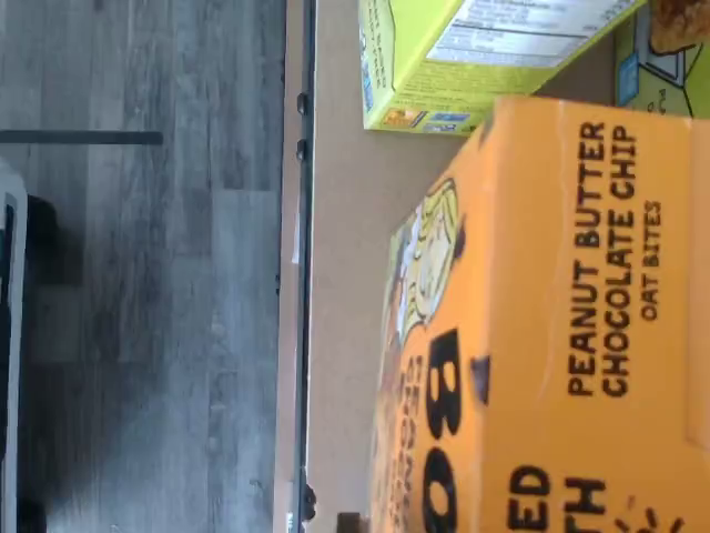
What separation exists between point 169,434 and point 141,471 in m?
0.059

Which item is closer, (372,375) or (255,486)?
(372,375)

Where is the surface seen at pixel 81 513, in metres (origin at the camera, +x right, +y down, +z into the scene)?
(-0.380, 0.315, 0.904)

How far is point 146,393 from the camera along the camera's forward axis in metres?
0.930

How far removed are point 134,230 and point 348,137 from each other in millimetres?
761

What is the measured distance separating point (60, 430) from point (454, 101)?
857 millimetres

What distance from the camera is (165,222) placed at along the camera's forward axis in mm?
959

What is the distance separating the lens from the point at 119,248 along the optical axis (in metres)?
0.948

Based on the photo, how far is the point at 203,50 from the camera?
3.256 feet

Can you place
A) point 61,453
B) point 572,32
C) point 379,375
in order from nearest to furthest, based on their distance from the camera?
point 572,32 < point 379,375 < point 61,453

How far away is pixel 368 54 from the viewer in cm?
24.3

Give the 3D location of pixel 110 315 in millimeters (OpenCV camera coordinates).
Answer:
(-354, 52, 937)

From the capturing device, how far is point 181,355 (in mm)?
941

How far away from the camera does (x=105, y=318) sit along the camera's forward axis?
3.069 ft

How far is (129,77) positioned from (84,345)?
38.9cm

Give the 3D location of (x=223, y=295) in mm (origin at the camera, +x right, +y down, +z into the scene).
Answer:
(-202, 25, 957)

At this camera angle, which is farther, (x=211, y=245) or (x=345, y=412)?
(x=211, y=245)

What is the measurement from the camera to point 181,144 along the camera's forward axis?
973mm

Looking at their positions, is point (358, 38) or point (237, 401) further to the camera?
point (237, 401)

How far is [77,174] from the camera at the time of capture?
0.952 m

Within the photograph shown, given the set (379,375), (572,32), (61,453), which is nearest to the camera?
(572,32)

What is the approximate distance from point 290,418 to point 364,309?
0.644 metres

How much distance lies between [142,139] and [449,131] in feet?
2.630
